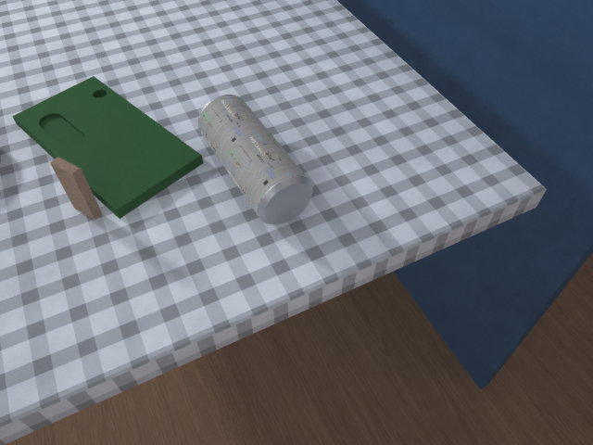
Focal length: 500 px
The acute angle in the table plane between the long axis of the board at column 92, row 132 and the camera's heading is 47 deg.
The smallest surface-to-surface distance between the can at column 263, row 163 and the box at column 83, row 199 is 11.2 centimetres.
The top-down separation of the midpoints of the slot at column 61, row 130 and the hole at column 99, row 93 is 6.4 centimetres.
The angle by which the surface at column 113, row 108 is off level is 0 deg.
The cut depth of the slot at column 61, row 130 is 0.4 centimetres.
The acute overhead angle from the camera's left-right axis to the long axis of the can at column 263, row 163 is 60 deg.
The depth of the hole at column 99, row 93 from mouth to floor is 0.6 centimetres.
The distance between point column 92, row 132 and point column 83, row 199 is 10.9 centimetres.
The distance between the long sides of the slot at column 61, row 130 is 2.4 centimetres.
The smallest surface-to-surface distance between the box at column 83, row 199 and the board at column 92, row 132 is 0.7 centimetres.
